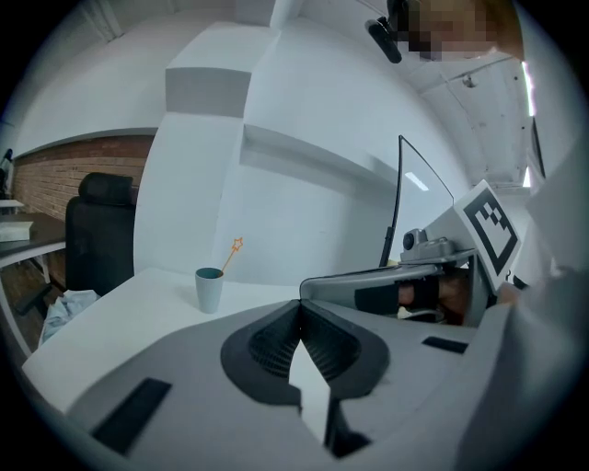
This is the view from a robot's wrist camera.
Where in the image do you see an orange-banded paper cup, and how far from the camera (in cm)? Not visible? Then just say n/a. n/a
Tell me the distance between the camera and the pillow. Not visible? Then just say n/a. n/a
